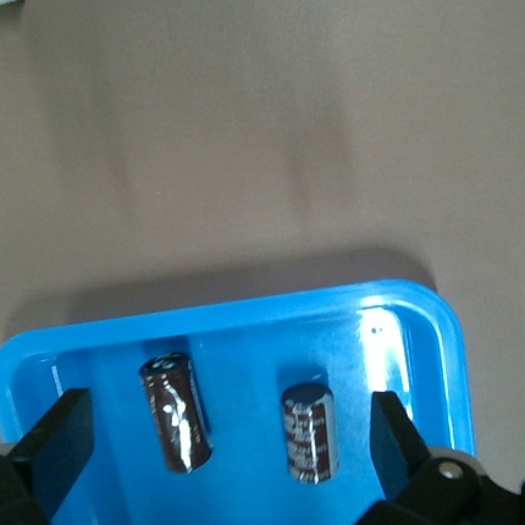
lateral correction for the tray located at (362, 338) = right
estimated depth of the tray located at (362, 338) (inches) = 10.8
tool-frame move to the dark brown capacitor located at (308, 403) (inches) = 1.4 to the right; 1.4 down; 3.5 forward
